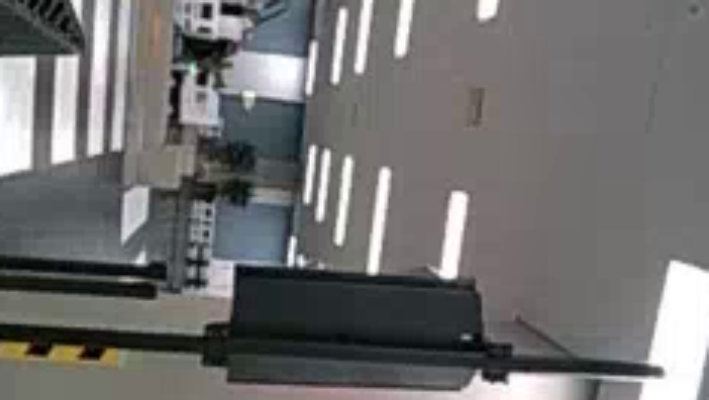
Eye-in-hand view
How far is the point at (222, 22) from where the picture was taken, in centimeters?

809.1 cm.

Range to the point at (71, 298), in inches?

97.8 in.

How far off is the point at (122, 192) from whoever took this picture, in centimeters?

625.3 cm.

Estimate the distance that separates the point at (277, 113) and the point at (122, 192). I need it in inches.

166.1 in.

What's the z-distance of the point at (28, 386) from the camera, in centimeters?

224.7 cm.

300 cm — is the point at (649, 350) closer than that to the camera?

Yep.

